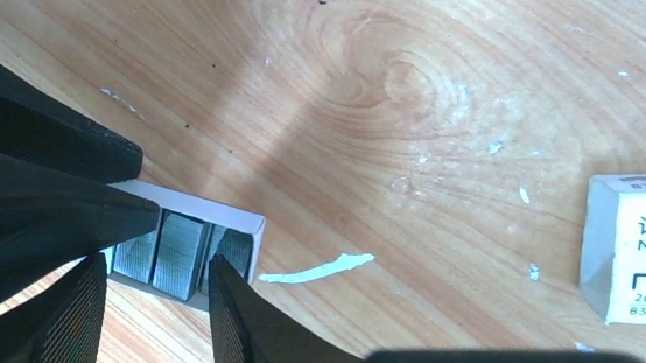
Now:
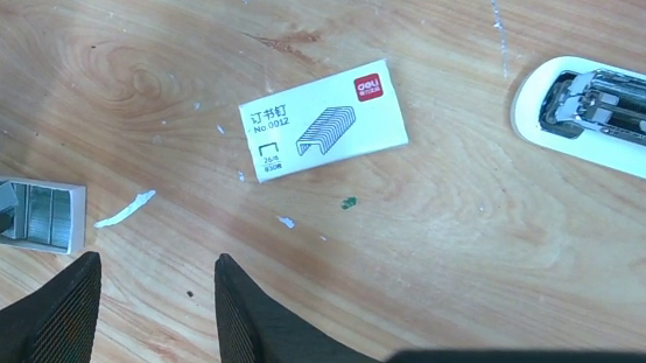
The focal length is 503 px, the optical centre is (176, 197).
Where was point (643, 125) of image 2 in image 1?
out of view
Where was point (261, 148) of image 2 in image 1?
[639, 278]
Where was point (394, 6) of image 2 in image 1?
out of view
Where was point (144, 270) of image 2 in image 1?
hidden
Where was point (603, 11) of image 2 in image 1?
out of view
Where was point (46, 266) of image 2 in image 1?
[170, 308]
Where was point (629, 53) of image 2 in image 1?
out of view
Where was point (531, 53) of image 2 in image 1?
out of view
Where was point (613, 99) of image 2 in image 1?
out of view
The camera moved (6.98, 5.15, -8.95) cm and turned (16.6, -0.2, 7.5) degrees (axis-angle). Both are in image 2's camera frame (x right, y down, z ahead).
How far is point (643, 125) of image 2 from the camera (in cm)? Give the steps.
Same point in image 1: out of view, so can't triangulate
Depth by eye ~ 14.9 cm
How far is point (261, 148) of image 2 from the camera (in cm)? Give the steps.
Same point in image 1: (639, 278)
Lens distortion: too large to triangulate
Depth by eye ~ 18.7 cm
